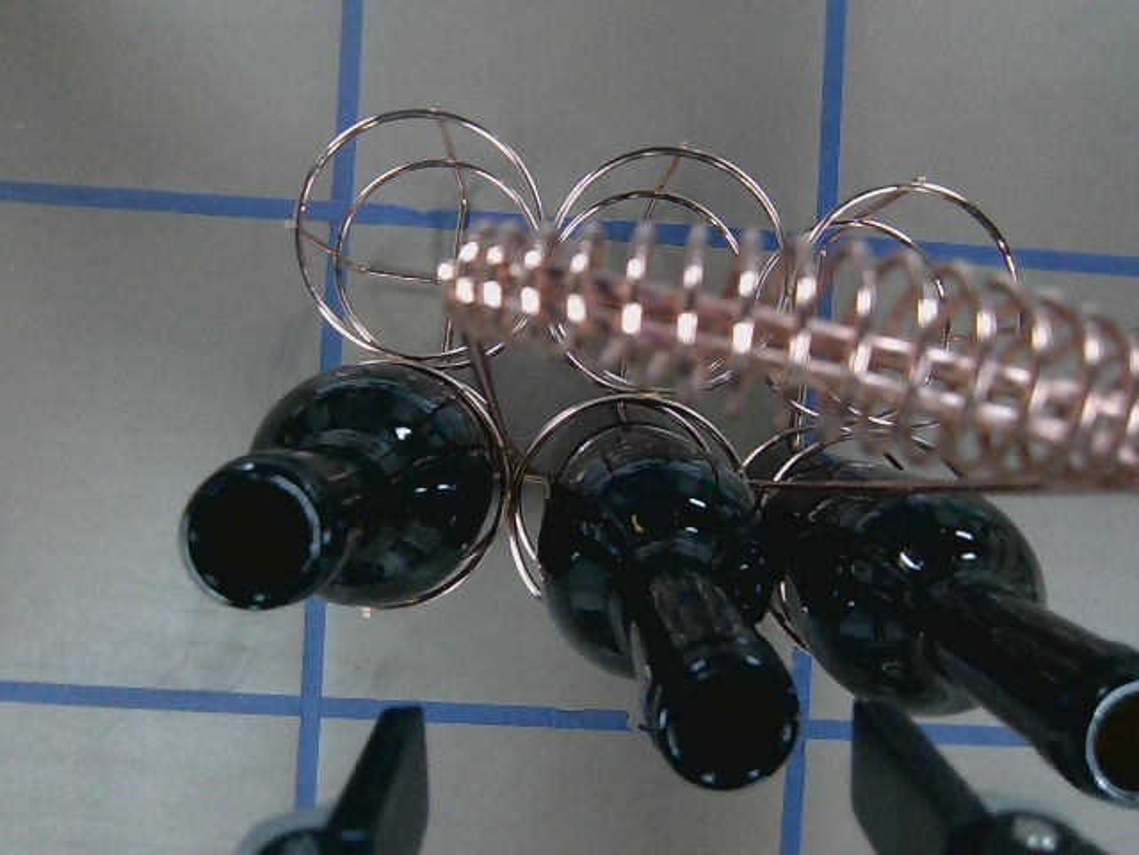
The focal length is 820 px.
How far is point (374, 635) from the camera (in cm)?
39.7
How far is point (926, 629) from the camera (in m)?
0.213
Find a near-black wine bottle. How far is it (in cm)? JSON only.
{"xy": [358, 499], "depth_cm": 18.7}
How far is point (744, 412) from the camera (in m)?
0.401
